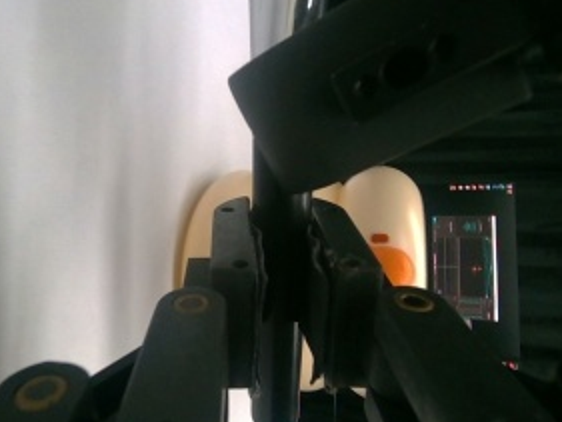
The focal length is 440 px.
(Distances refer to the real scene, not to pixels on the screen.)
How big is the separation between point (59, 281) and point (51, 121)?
0.04m

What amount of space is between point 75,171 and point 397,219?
0.387 feet

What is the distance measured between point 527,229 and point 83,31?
252.3 cm

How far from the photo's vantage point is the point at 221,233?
89 millimetres

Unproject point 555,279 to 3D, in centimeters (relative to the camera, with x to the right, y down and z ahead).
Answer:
(134.5, 33.7, 228.9)

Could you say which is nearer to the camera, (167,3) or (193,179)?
(167,3)

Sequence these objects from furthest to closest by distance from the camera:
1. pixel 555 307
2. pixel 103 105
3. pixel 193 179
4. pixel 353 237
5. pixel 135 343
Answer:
pixel 555 307
pixel 193 179
pixel 135 343
pixel 103 105
pixel 353 237

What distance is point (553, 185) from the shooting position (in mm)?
2298

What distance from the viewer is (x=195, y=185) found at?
0.694 ft

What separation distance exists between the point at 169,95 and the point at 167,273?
0.08 meters

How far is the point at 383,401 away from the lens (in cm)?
7.3

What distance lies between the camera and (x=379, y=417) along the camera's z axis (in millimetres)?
70

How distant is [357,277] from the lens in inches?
2.99

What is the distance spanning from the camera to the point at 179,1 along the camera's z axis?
0.19 meters

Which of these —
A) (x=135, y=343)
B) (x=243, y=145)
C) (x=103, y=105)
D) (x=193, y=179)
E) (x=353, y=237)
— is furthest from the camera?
(x=243, y=145)

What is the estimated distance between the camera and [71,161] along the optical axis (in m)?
0.12

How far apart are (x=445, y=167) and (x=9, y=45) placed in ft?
7.80

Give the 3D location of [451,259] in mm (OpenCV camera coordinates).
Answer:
(640, 183, 1726)

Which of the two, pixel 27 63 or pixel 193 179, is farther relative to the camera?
pixel 193 179

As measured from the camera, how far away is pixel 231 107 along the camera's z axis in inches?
10.23

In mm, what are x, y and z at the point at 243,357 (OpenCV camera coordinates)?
(-7, 26, 78)

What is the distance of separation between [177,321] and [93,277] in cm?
8.1

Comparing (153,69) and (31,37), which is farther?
(153,69)
